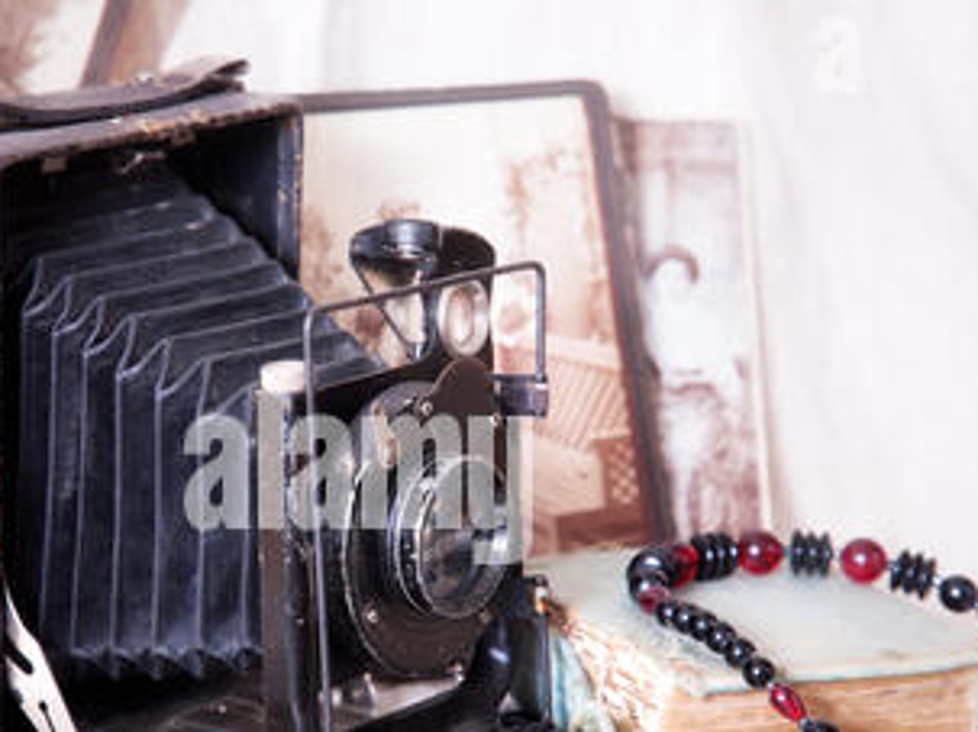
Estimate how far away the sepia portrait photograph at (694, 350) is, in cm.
67.0
